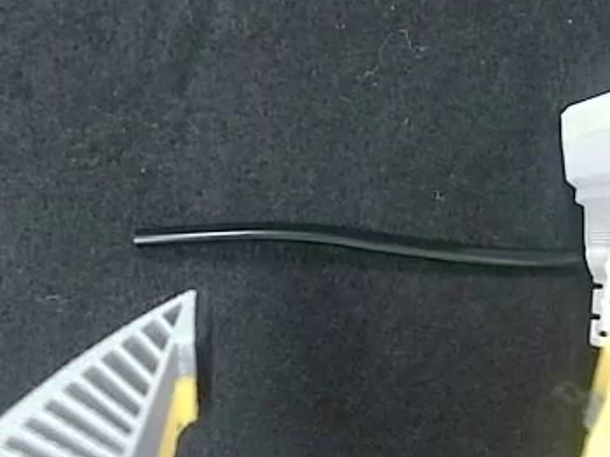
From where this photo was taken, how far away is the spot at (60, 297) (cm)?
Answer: 16.6 cm
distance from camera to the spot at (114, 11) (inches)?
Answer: 6.8 in
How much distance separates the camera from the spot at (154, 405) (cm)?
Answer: 10.5 cm
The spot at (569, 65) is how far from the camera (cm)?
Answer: 19.9 cm
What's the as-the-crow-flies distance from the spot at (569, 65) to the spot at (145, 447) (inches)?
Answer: 5.8 in
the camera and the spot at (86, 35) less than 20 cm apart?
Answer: yes
